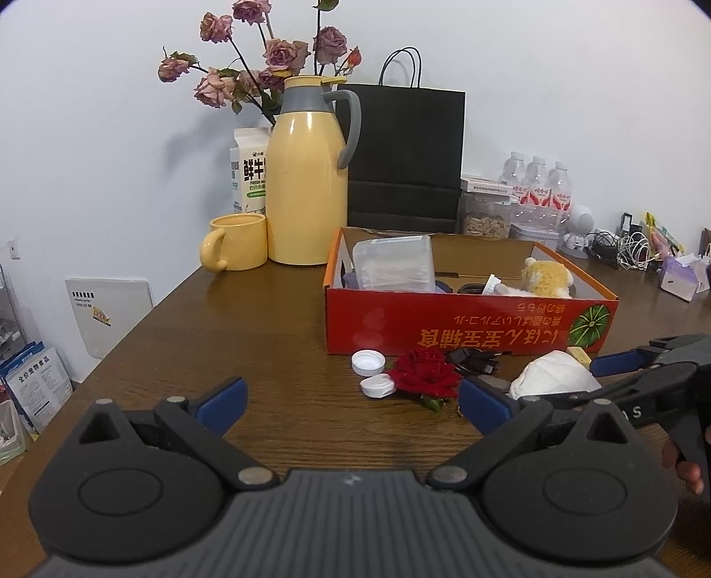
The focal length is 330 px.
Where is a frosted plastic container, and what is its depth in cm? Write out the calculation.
Position in the image: (398, 263)
Edge pixels: (355, 269), (432, 263)
Apparent size = sqrt((432 - 355)^2 + (269 - 263)^2) = 77 px
Actual size: about 8.6 cm
Distance from the camera = focal length * actual size / apparent size = 330 * 8.6 / 77 = 36.9 cm
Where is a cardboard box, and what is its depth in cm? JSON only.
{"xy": [389, 322], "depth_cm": 29.9}
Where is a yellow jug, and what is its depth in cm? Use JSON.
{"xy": [309, 155], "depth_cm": 47.0}
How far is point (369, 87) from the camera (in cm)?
55.8
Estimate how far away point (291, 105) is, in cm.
45.7
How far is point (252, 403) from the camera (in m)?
0.26
